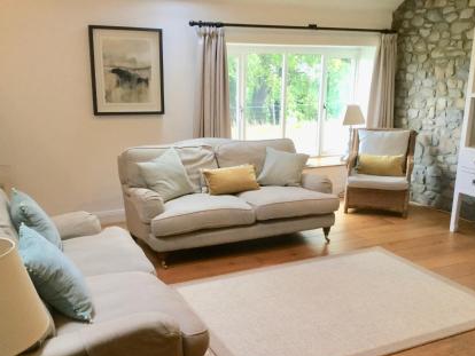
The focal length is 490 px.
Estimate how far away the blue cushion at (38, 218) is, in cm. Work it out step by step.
Edges: (10, 192), (62, 248)
Actual size ≈ 41.6 cm
Size in pixels = √((62 - 10)² + (248 - 192)²) = 76 px
Depth = focal length × actual size / size in pixels = 490 × 41.6 / 76 = 268.2 cm
